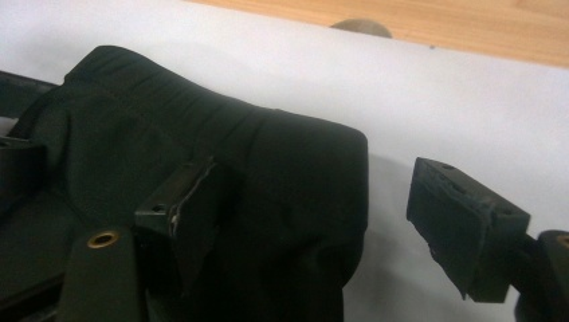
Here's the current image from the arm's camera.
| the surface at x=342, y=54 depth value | 0.17 m |
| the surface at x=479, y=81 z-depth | 0.15 m |
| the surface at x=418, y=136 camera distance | 0.14 m |
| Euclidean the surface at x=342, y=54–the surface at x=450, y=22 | 0.09 m |
